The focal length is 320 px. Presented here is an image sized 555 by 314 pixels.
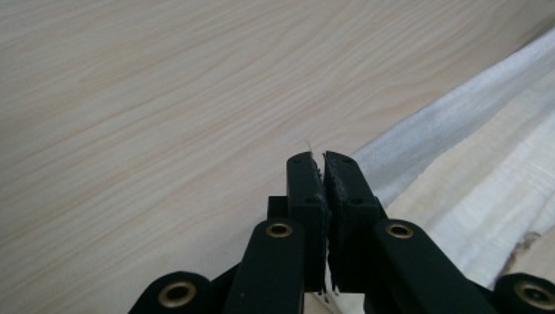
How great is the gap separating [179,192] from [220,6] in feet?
0.67

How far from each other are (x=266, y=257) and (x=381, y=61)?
9.11 inches

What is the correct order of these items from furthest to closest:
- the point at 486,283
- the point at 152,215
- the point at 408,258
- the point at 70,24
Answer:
1. the point at 70,24
2. the point at 152,215
3. the point at 486,283
4. the point at 408,258

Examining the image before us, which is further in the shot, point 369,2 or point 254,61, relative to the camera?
point 369,2

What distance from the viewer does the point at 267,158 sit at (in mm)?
200

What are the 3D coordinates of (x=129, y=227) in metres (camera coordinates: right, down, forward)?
(-0.080, 0.038, 0.175)

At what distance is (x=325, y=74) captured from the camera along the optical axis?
0.25 m

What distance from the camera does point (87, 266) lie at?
0.16 metres

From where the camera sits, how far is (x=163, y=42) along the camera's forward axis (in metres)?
0.28

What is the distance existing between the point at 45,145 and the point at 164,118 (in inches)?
2.96

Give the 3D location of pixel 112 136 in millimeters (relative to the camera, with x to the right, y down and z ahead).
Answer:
(-107, -13, 213)

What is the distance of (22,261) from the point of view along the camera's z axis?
166 millimetres

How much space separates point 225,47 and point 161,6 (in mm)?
94

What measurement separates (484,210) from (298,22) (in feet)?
0.70

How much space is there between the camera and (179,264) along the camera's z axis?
16.2cm

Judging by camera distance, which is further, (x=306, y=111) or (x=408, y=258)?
(x=306, y=111)

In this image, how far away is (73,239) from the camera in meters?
0.17

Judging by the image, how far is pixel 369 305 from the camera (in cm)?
7.4

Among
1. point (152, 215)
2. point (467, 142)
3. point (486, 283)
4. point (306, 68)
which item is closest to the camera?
point (486, 283)

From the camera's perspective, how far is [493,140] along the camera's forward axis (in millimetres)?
204

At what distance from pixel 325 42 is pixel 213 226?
183 mm

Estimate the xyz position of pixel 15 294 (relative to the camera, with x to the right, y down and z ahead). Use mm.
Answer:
(-125, 66, 157)

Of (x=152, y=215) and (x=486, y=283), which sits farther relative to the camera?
(x=152, y=215)
